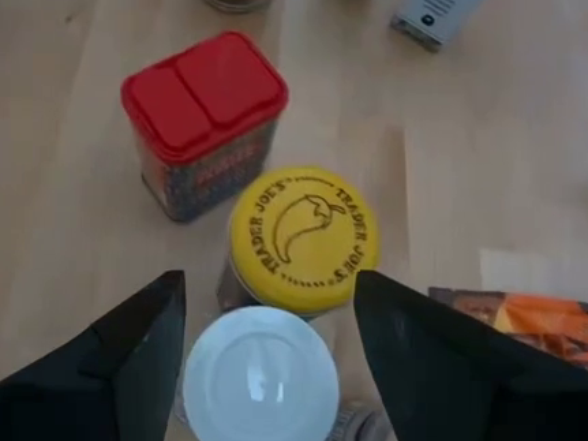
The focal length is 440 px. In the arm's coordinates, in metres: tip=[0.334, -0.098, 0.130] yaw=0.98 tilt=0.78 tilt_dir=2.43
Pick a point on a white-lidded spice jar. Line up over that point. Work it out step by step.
White-lidded spice jar: pixel (261, 384)
Where the gripper would land: (258, 313)
Gap right in the picture ≈ 0.001 m
Gap up in the picture ≈ -0.020 m
Picture right, in the arm's axes = (cos(yaw), sin(yaw)) = (cos(0.98), sin(0.98)) = (0.557, 0.830)
Picture up, in the arm's axes = (-sin(yaw), cos(yaw)) = (-0.830, 0.557)
Move = gap right · picture right + gap up · picture up = 0.001 · (0.557, 0.830) + (-0.020) · (-0.830, 0.557) = (0.017, -0.010) m
New position = tip + move = (0.334, -0.098) + (0.017, -0.010) = (0.351, -0.108) m
Distance to move = √(0.017² + (-0.010)²) = 0.01972 m
Lined up before the move (within 0.02 m)? 0.01972 < 0.02, so yes
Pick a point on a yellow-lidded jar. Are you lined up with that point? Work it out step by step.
Yellow-lidded jar: pixel (303, 236)
Where the gripper would land: (258, 313)
Gap right in the picture ≈ 0.015 m
Gap up in the picture ≈ 0.024 m
Picture right, in the arm's axes = (cos(yaw), sin(yaw)) = (cos(0.98), sin(0.98)) = (0.557, 0.830)
Picture up, in the arm's axes = (-sin(yaw), cos(yaw)) = (-0.830, 0.557)
Move = gap right · picture right + gap up · picture up = 0.015 · (0.557, 0.830) + 0.024 · (-0.830, 0.557) = (-0.012, 0.026) m
New position = tip + move = (0.334, -0.098) + (-0.012, 0.026) = (0.322, -0.072) m
Distance to move = √((-0.012)² + 0.026²) = 0.029 m
Lined up (within 0.02 m)? 0.029 ≥ 0.02, so no
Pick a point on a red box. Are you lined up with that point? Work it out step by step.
Red box: pixel (202, 120)
Where the gripper would land: (258, 313)
Gap right in the picture ≈ -0.017 m
Gap up in the picture ≈ 0.083 m
Picture right, in the arm's axes = (cos(yaw), sin(yaw)) = (cos(0.98), sin(0.98)) = (0.557, 0.830)
Picture up, in the arm's axes = (-sin(yaw), cos(yaw)) = (-0.830, 0.557)
Move = gap right · picture right + gap up · picture up = -0.017 · (0.557, 0.830) + 0.083 · (-0.830, 0.557) = (-0.078, 0.032) m
New position = tip + move = (0.334, -0.098) + (-0.078, 0.032) = (0.256, -0.066) m
Distance to move = √((-0.078)² + 0.032²) = 0.084 m
Lined up (within 0.02 m)? 0.084 ≥ 0.02, so no
